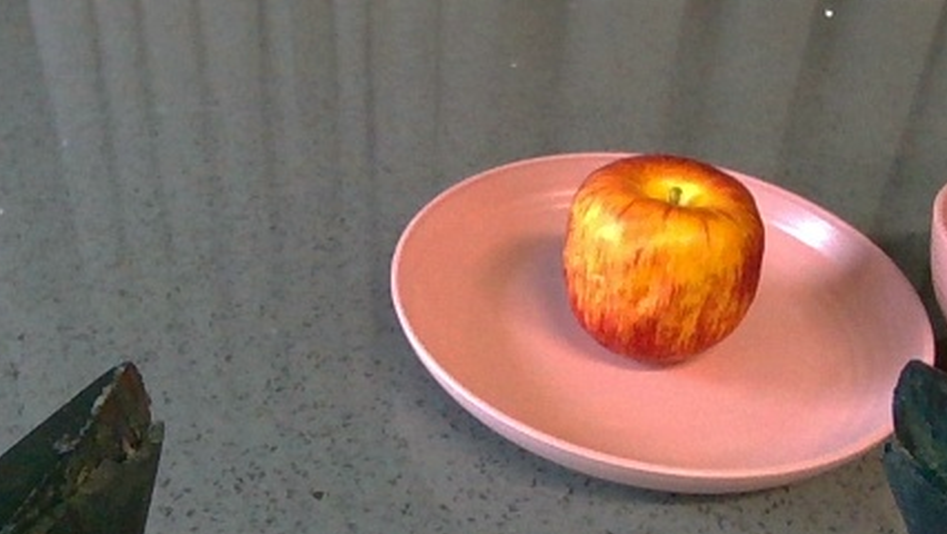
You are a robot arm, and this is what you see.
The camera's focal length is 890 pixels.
Do you know how wide the apple at (665, 259) is (inches)? A rough figure will do. Digits only. Answer: 3
So how far away from us is the plate at (494, 330) in this picture (inches)? A rough figure will do. Digits only. Answer: 13
What's the depth of the apple at (665, 259) in this frame (inches)? A rough figure will do. Digits only. Answer: 11
